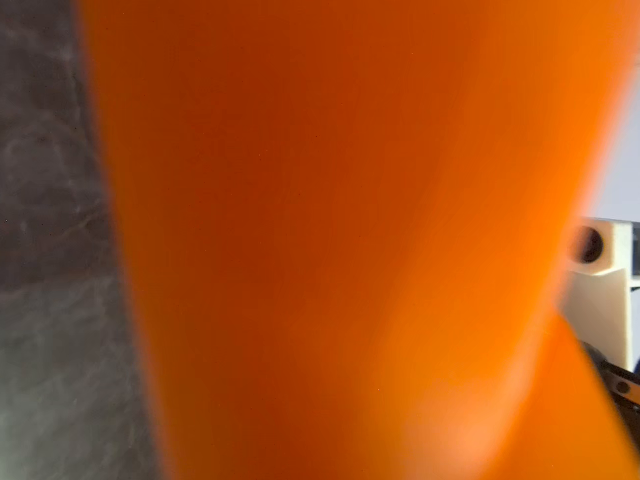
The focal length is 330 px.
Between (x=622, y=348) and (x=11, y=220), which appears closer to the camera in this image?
(x=11, y=220)

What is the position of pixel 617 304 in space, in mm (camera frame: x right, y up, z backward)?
(175, -35, -213)

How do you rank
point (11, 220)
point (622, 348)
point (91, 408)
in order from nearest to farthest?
1. point (11, 220)
2. point (91, 408)
3. point (622, 348)

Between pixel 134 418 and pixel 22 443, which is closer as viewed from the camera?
pixel 22 443

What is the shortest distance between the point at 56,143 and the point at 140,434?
117 millimetres

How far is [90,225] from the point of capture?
0.117 m

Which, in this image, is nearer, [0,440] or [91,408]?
[0,440]

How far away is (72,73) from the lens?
0.106 m

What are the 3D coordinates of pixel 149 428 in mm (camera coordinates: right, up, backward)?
(-77, -79, -147)

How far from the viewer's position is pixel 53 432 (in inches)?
4.52

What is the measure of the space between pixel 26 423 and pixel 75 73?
0.370ft

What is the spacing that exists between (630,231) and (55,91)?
0.292 meters

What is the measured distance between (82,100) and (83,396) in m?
0.102

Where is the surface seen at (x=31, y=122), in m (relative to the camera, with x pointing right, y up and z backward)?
(-0.092, 0.035, -0.098)

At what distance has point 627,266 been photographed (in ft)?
0.688

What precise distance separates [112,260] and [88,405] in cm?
5.3

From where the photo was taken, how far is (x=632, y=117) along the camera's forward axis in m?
0.555

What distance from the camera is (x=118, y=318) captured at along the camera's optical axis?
0.424 ft

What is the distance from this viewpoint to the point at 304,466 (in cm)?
7.4

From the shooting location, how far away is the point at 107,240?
12.2cm

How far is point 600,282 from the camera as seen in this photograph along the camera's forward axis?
21.8 cm

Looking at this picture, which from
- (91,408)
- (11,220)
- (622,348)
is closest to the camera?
(11,220)
